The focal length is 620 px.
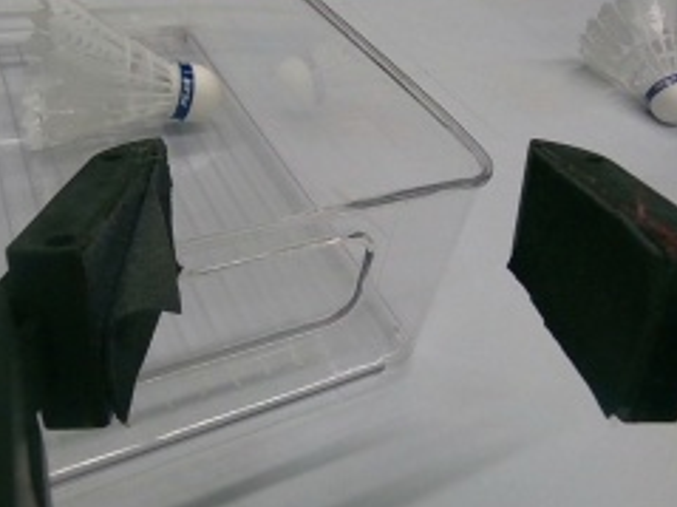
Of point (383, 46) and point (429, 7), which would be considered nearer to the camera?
point (383, 46)

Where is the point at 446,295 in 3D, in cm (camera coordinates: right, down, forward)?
(4.0, 1.6, 23.2)

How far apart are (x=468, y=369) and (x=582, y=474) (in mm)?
45

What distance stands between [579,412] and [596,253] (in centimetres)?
13.4

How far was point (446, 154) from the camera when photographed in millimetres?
173

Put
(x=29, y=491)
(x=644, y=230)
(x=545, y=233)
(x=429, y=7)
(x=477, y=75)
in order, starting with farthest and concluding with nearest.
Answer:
(x=429, y=7)
(x=477, y=75)
(x=545, y=233)
(x=644, y=230)
(x=29, y=491)

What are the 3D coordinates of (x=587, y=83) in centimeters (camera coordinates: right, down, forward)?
(15.8, -10.8, 39.1)

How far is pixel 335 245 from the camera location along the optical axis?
14.4cm

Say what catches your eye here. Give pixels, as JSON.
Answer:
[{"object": "clear plastic box", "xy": [392, 109]}]

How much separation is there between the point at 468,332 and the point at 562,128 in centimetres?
17.4

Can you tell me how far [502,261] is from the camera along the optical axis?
252 millimetres

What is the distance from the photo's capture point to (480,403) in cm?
20.0

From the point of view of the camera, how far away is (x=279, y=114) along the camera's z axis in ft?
0.91

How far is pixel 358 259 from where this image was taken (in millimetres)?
152

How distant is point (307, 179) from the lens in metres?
0.26

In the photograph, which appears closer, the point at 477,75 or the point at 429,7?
the point at 477,75

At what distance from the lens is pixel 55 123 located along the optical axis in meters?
0.25

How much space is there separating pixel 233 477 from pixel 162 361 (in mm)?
43
